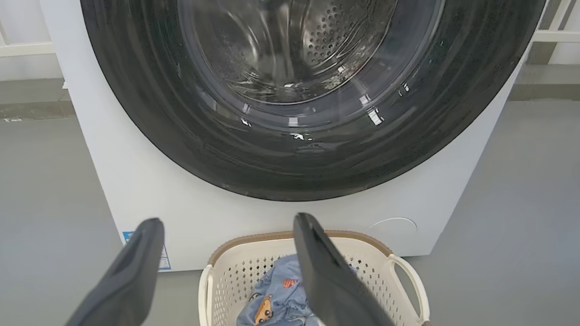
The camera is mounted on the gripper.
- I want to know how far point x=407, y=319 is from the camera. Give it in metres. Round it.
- I'd say 0.44 metres.
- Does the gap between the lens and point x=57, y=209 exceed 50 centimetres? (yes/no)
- Yes
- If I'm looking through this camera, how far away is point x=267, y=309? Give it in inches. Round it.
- Somewhere near 18 inches.
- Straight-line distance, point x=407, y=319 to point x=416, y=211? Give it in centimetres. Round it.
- approx 18 centimetres
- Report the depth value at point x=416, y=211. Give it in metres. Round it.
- Somewhere near 0.57 metres.
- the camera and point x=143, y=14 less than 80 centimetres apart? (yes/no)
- Yes
